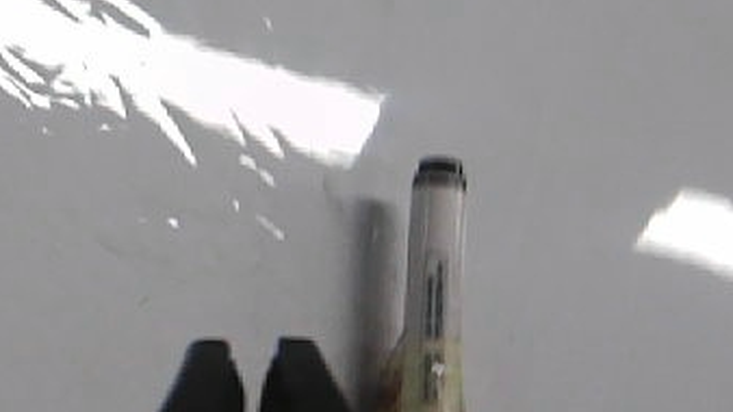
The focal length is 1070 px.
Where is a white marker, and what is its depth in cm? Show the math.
Pixel: (432, 345)
Opposite edges: (402, 340), (461, 343)
Apparent size = sqrt((461 - 402)^2 + (343 - 340)^2) = 59 px
Actual size ≈ 1.6 cm
Distance from the camera = focal length * actual size / apparent size = 1070 * 1.6 / 59 = 29.0 cm
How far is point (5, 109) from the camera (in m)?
0.269
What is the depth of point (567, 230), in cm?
34.5
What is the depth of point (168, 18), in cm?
29.7
